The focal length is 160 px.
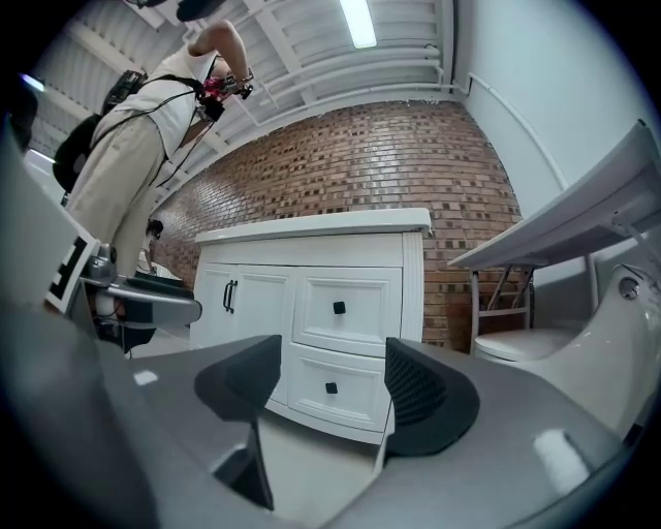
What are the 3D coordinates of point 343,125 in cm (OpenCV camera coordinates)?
(10.7, -126.9, 117.7)

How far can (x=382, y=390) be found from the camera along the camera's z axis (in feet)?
1.01

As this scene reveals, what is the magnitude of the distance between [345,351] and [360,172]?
1.09 m

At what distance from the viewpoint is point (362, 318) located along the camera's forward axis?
14.59 inches

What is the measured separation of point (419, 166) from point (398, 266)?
902mm

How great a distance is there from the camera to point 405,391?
0.07 meters

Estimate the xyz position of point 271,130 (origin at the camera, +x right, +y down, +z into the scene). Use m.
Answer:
(-0.809, -1.750, 1.639)

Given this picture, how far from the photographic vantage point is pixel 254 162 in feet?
5.08

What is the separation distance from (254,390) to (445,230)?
3.225ft

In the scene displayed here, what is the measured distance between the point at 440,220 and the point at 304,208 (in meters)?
0.90

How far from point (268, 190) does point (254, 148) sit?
993 mm

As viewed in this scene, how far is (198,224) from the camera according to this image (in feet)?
5.78

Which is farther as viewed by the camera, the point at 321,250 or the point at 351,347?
the point at 321,250

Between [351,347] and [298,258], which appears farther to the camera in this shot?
[298,258]

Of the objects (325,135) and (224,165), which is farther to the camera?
(224,165)

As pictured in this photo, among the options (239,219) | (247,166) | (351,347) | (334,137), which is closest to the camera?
(351,347)

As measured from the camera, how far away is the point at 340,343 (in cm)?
36.9

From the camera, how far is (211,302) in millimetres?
583

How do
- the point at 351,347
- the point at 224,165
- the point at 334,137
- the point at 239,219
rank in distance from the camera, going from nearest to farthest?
the point at 351,347, the point at 334,137, the point at 239,219, the point at 224,165

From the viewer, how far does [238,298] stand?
1.725 feet

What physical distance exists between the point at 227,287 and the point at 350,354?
1.670 feet

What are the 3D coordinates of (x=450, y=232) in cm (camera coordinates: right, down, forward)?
(65.4, -15.9, 73.0)

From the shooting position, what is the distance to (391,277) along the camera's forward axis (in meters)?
0.36
